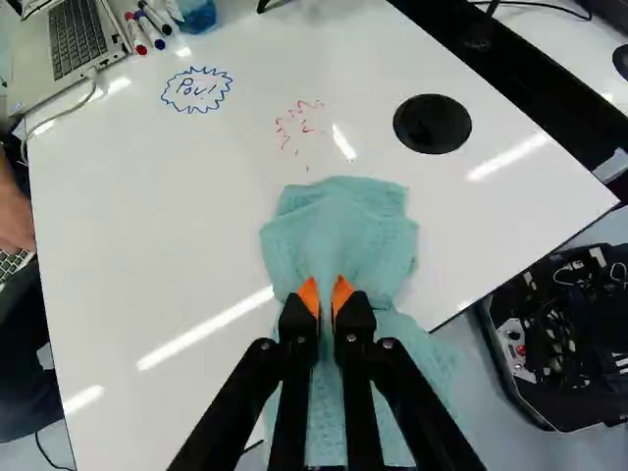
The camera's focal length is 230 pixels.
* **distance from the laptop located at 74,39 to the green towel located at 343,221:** 612 mm
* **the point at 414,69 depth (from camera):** 308 mm
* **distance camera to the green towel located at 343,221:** 217 mm
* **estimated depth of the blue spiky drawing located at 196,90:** 339 mm
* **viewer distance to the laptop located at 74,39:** 395 mm
